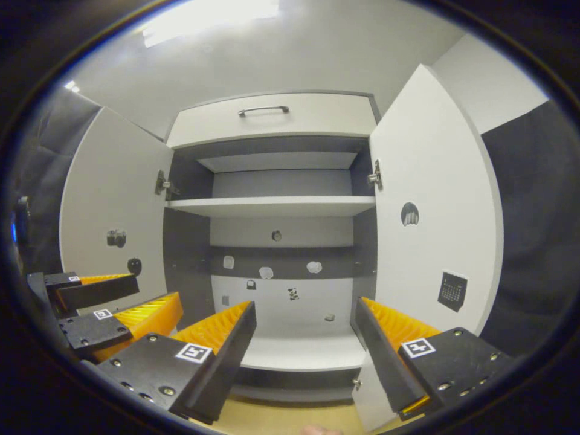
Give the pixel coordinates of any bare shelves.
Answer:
(272, 206)
